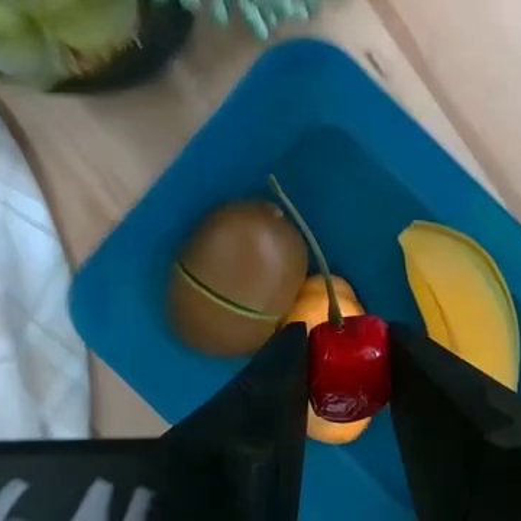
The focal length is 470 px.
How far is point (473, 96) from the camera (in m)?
0.20
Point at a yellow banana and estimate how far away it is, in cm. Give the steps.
Position in the image: (460, 290)
Opposite edges: (424, 320), (508, 289)
Size in the image = sqrt((508 - 424)**2 + (320 - 289)**2) = 90 px
True size ~ 3.4 cm
Distance = focal length * true size / size in the image = 470 * 3.4 / 90 = 17.8 cm
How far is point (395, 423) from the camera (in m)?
0.09
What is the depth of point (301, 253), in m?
0.18
